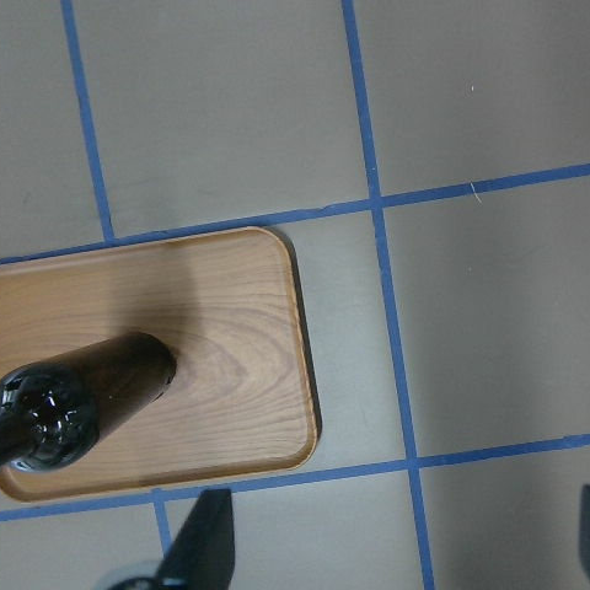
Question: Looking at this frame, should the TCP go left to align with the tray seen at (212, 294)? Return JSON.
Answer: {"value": true}

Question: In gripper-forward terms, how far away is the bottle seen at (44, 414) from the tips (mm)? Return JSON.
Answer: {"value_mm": 191}

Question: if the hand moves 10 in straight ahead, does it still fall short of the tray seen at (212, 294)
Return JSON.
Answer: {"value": true}

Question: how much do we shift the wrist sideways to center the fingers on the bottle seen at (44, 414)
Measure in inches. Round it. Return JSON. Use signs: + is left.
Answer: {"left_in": 8}

